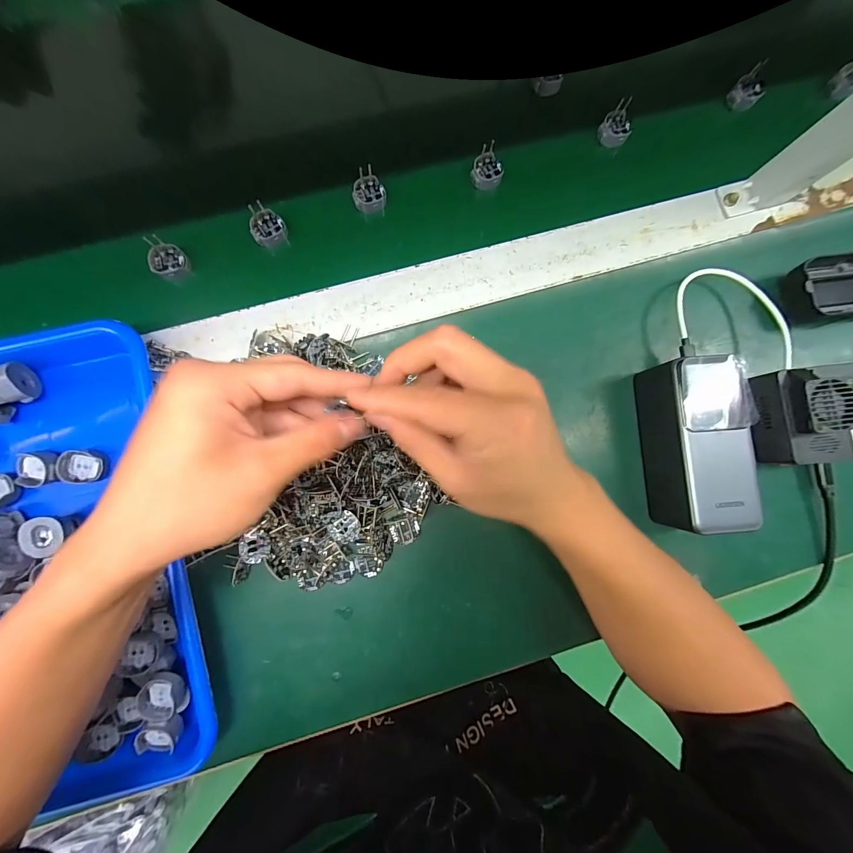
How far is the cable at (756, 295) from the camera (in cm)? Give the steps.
Edge pixels: (678, 326), (789, 326)
Real size ≈ 9.4 cm
Apparent size = 789 - 678 = 111 px
Focal length ≈ 360 px
Depth = focal length * real size / apparent size = 360 * 9.4 / 111 = 30.5 cm
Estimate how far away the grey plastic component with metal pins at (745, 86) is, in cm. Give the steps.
Edge pixels: (767, 61), (725, 103)
Real size ≈ 5.6 cm
Apparent size = sqrt((767 - 725)^2 + (103 - 61)^2) = 59 px
Depth = focal length * real size / apparent size = 360 * 5.6 / 59 = 34.2 cm
